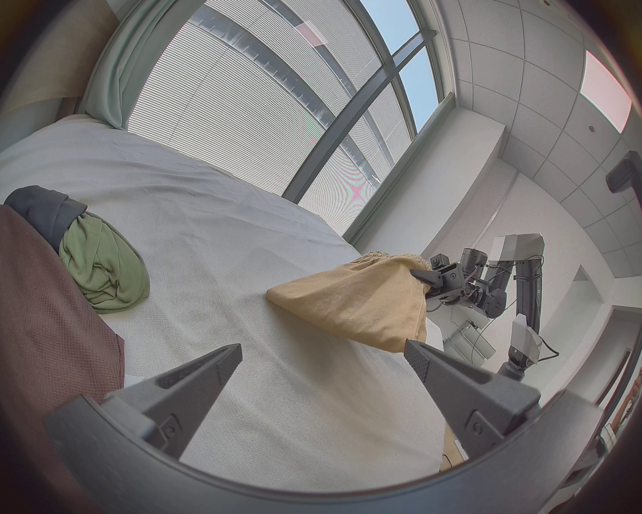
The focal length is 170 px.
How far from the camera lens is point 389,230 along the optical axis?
6.727 ft

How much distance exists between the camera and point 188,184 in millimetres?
442

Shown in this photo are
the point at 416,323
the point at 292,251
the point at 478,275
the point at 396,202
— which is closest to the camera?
the point at 416,323

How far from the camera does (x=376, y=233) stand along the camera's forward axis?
2.122 m

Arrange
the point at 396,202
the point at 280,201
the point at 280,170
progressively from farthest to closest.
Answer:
the point at 396,202
the point at 280,170
the point at 280,201

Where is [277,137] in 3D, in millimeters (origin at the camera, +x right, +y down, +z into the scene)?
(-314, -863, 1090)

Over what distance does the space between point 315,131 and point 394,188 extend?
4.106ft

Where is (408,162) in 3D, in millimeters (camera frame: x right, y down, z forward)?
(1059, -1154, 1839)

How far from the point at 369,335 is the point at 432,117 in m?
2.785

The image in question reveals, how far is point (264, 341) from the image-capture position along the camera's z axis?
226mm

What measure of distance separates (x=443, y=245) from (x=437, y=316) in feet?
3.386

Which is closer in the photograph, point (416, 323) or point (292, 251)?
point (416, 323)

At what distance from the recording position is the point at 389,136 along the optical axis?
160.8cm

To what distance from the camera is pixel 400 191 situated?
1.984m

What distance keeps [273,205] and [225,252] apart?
653mm

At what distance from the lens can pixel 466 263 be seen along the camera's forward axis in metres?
0.312

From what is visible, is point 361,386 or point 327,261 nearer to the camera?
point 361,386

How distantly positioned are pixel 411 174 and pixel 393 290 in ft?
7.331

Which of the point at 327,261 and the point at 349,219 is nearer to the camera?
the point at 327,261

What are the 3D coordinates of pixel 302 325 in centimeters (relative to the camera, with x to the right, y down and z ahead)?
(-3.3, 12.4, 30.2)

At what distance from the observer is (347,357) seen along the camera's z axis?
30.2 cm

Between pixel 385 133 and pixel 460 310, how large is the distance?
97.07 inches

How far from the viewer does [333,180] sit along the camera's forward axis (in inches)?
62.71
